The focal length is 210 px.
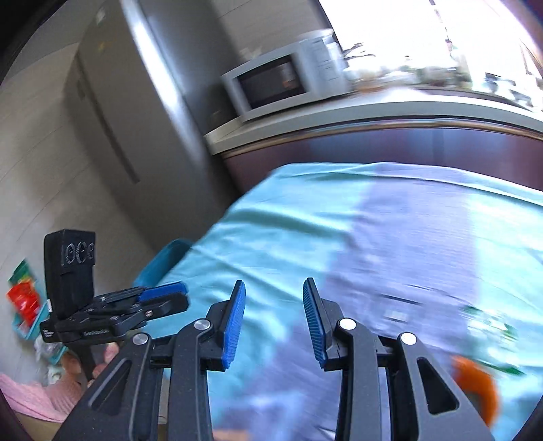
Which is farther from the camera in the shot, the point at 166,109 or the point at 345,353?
the point at 166,109

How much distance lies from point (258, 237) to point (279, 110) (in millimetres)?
658

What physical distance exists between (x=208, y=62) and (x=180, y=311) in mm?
1033

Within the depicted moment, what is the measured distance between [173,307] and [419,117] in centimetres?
67.5

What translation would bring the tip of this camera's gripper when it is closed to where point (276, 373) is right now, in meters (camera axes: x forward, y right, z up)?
(0.028, 0.002, -0.088)

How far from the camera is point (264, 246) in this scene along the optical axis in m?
0.297

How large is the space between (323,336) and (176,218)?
1.060 metres

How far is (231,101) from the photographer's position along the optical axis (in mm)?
841

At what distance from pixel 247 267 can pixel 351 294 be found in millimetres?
141

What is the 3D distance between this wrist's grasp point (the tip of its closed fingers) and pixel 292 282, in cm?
10.6

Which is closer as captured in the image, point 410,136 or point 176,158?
point 410,136

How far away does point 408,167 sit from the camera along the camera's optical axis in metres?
0.298

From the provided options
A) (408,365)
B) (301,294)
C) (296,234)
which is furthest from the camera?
(296,234)

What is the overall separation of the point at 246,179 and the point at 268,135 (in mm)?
220

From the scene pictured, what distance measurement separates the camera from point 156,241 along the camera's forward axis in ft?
4.230

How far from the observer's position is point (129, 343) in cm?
6.2

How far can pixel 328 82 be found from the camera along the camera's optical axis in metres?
0.590

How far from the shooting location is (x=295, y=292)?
0.220 meters

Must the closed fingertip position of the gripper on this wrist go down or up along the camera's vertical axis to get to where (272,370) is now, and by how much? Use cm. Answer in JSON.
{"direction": "down", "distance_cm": 8.8}

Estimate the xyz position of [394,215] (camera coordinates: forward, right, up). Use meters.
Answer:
(0.243, 0.161, 0.025)

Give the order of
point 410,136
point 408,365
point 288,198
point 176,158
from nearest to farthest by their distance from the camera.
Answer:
1. point 408,365
2. point 288,198
3. point 410,136
4. point 176,158

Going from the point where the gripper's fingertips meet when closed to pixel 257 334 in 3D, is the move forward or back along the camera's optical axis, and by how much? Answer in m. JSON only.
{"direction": "forward", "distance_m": 0.066}

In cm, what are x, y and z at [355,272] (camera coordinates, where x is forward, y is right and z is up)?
(20.9, 8.9, -4.0)

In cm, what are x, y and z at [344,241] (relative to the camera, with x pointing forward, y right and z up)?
(24.7, 8.8, -0.8)

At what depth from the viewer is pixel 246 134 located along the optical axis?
25.42 inches

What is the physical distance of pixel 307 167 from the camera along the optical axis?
43.4cm

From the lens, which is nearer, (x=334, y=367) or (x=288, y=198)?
(x=334, y=367)
